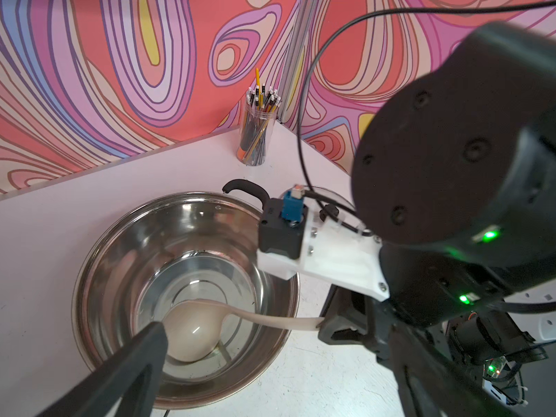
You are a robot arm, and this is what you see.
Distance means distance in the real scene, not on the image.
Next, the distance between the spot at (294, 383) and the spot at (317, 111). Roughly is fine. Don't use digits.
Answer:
seventy-four centimetres
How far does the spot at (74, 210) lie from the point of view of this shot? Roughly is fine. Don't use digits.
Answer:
forty-three centimetres
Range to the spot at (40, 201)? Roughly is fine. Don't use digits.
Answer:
forty-two centimetres
